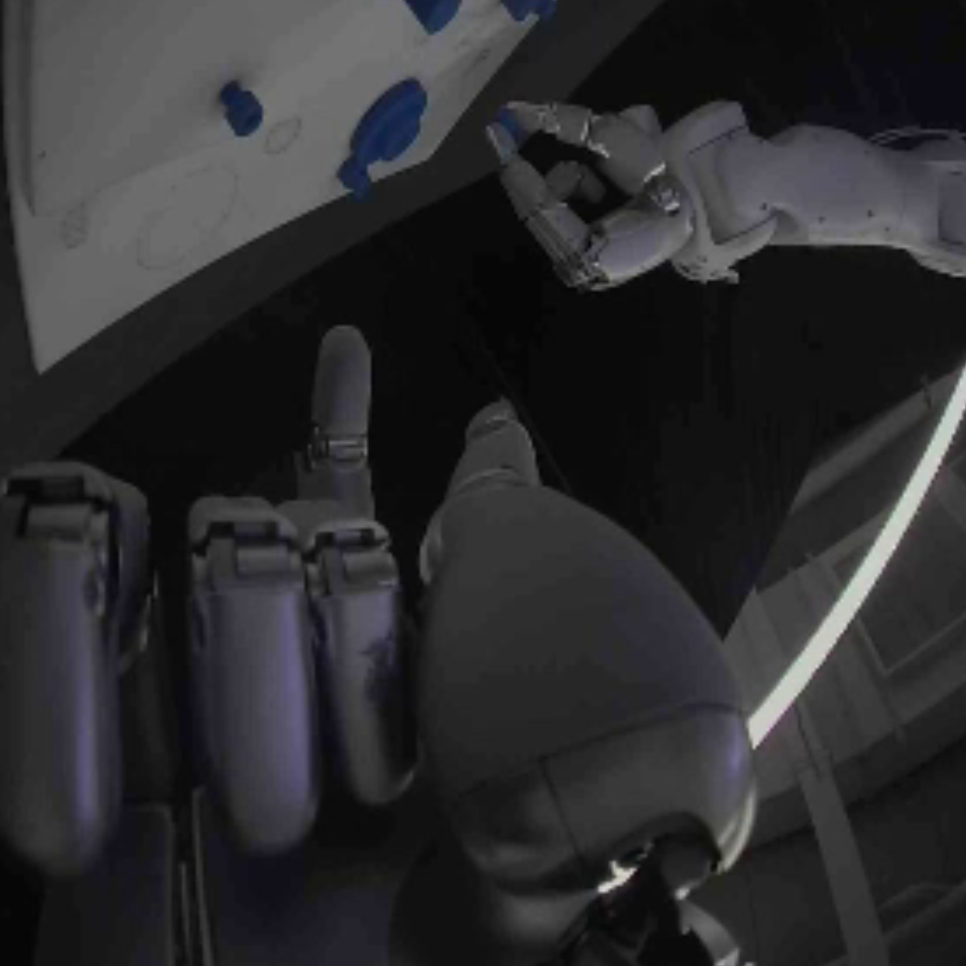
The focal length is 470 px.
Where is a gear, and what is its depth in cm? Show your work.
Pixel: (386, 138)
Edge pixels: (341, 175), (425, 91)
Size in pixels = √((425 − 341)² + (175 − 91)²) = 119 px
True size ≈ 7.4 cm
Distance from the camera = focal length × true size / size in pixels = 470 × 7.4 / 119 = 29.2 cm
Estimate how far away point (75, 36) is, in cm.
7.7
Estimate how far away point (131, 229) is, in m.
0.17
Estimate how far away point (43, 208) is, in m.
0.11
